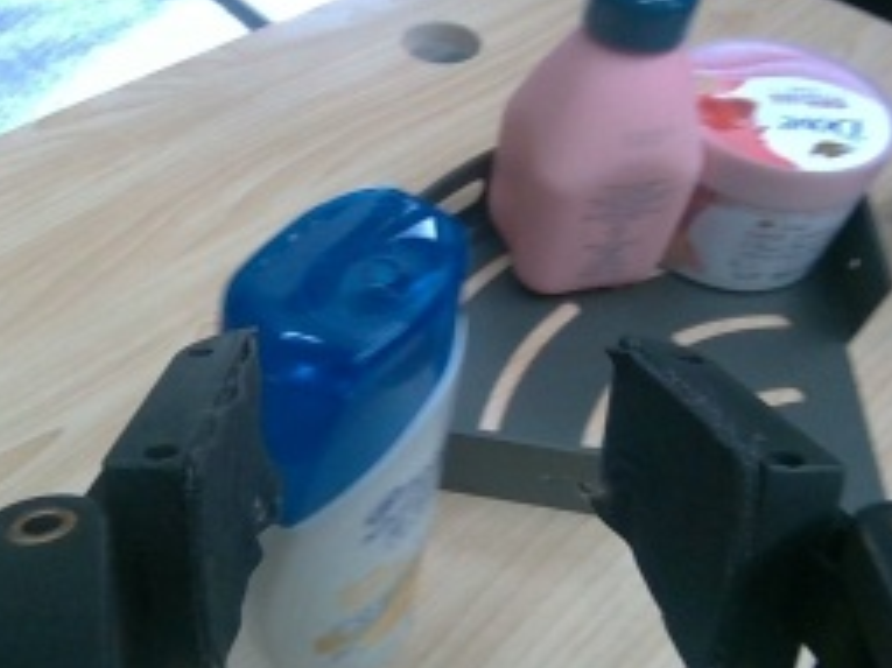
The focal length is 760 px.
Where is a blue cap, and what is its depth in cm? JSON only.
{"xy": [355, 435], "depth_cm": 11.5}
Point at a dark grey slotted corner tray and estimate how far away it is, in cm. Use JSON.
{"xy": [816, 351], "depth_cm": 32.8}
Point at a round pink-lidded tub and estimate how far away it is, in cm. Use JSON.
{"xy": [771, 159], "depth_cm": 29.6}
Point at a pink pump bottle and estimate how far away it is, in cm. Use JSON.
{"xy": [596, 173], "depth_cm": 28.4}
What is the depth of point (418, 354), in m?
0.12
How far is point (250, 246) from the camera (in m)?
0.36
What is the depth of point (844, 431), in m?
0.30
